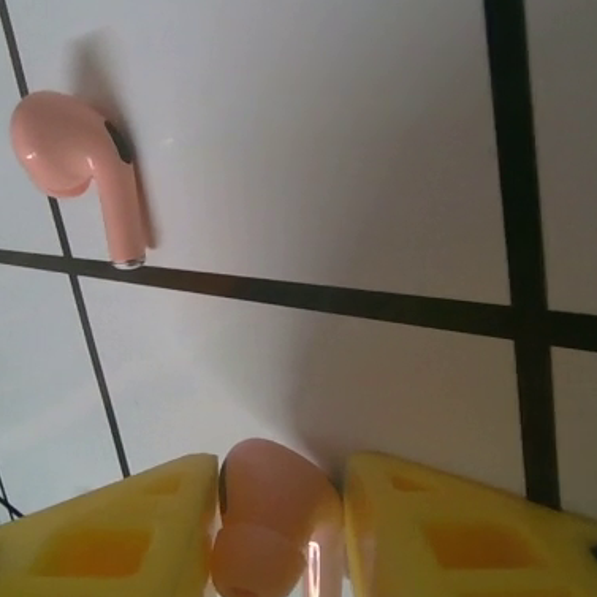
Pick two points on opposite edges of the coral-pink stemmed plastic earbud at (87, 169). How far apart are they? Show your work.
Real span ~ 2.8 cm
Edges: (21, 100), (141, 224)
Span in the image = sqrt((141 - 21)**2 + (224 - 100)**2) = 173 px
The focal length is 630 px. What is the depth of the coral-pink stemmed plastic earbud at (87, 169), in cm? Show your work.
Distance from the camera = focal length * real span / span in the image = 630 * 2.8 / 173 = 10.2 cm
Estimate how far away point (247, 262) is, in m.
0.095
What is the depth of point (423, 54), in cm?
6.6
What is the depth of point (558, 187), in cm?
6.0
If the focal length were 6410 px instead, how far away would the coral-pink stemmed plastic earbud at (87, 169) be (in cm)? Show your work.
Distance from the camera = focal length * real span / span in the image = 6410 * 2.8 / 173 = 103.7 cm
